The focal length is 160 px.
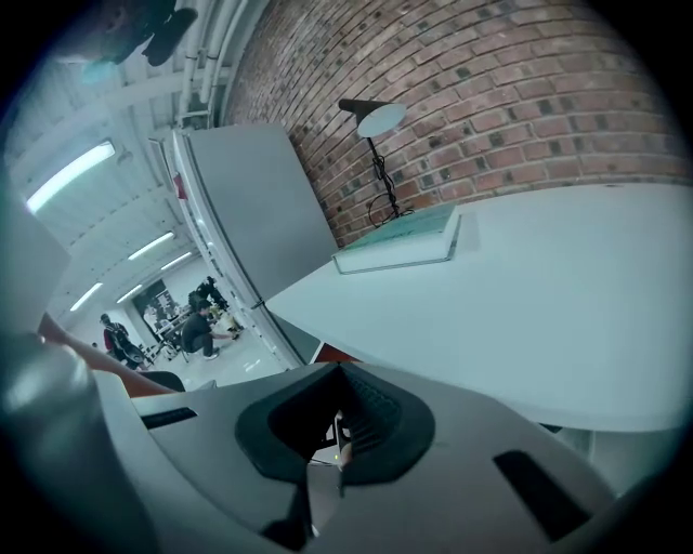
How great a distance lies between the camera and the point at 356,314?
149mm

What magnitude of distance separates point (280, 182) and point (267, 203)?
0.14 meters

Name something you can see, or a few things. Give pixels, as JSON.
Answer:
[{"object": "table", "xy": [564, 292]}]

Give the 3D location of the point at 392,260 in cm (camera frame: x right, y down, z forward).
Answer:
(6.0, -2.8, 19.5)

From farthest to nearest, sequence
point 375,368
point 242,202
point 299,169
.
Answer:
point 299,169
point 242,202
point 375,368

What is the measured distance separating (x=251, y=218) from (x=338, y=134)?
0.53 meters

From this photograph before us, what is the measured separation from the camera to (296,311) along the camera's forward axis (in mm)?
217

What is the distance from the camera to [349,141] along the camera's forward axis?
574mm

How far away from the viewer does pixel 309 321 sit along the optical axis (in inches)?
6.84

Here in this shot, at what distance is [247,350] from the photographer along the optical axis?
180.0cm

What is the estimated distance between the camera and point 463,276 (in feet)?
0.40

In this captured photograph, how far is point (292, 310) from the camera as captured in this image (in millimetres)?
227

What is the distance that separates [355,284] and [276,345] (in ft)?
1.96

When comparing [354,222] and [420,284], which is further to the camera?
[354,222]

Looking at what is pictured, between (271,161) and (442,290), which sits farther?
(271,161)

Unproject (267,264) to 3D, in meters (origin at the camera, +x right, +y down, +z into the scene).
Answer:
(-0.309, -0.077, 0.635)

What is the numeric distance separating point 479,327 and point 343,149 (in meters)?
0.83

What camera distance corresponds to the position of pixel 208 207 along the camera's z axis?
47.8 centimetres
